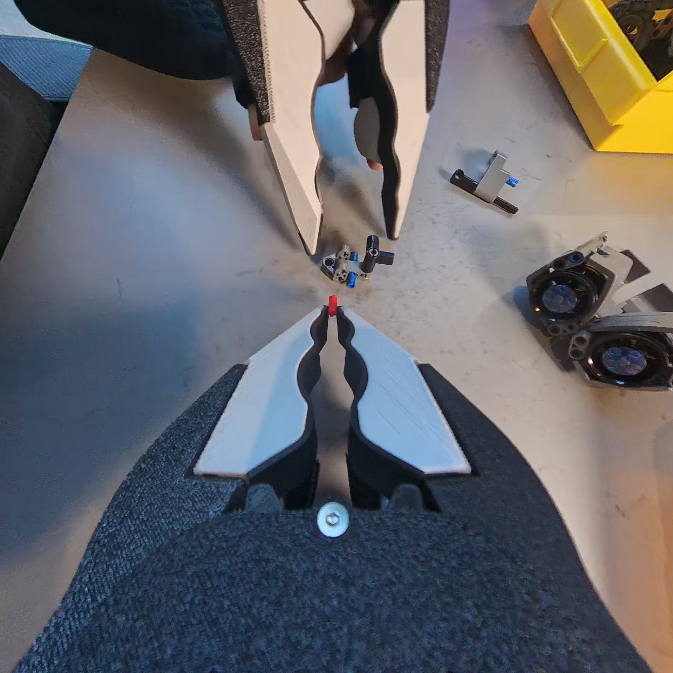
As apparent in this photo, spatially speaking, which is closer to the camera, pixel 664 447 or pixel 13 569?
pixel 13 569

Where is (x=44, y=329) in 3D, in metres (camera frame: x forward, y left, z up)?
(0.144, 0.148, 0.003)

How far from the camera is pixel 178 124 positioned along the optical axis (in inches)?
7.80

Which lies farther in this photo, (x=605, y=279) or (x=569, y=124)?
(x=569, y=124)

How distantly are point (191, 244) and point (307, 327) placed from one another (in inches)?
4.19

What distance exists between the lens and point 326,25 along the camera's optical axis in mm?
131

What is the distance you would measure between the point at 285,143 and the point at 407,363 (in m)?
0.113

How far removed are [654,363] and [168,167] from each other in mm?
300

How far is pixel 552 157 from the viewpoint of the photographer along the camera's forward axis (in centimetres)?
23.9

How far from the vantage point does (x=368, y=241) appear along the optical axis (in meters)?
0.160

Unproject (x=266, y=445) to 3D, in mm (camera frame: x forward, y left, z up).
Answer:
(69, 17, -27)

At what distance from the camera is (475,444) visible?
0.069 metres

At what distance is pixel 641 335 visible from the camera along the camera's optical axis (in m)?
0.139

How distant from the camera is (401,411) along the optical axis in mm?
78

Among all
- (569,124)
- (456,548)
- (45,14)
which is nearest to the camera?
(456,548)

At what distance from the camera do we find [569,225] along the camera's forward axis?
0.215m

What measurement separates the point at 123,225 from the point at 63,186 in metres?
0.046
